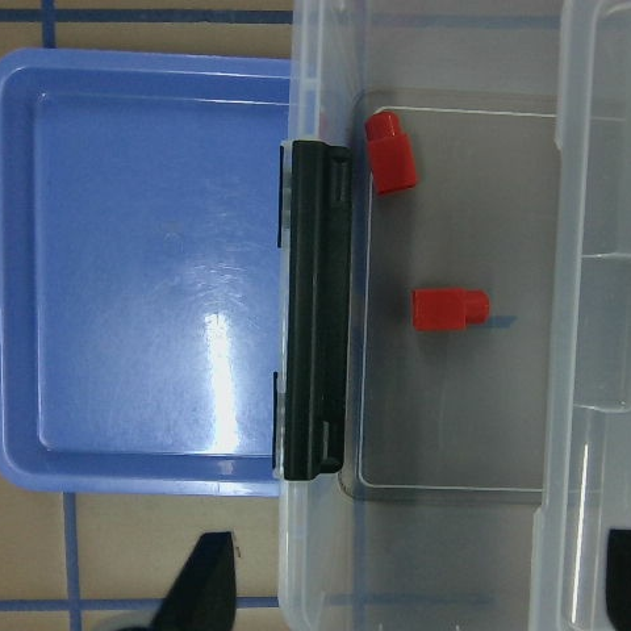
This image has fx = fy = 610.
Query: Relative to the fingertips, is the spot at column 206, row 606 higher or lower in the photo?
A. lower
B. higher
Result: A
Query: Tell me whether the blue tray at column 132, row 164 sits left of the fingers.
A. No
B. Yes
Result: B
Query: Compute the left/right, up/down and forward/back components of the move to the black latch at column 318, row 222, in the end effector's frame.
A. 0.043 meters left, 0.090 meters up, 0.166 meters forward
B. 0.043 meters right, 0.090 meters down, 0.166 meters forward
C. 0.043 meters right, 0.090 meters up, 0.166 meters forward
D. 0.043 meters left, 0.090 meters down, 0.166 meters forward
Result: A
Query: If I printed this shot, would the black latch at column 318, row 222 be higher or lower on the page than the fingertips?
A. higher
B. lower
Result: A
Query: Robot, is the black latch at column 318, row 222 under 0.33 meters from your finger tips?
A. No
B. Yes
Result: B
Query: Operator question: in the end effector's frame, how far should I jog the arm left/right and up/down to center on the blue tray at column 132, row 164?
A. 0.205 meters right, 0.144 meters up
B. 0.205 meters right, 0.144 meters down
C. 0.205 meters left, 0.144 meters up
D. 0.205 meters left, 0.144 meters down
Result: C
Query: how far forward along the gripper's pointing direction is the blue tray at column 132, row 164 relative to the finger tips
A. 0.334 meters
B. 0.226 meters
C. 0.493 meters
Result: A
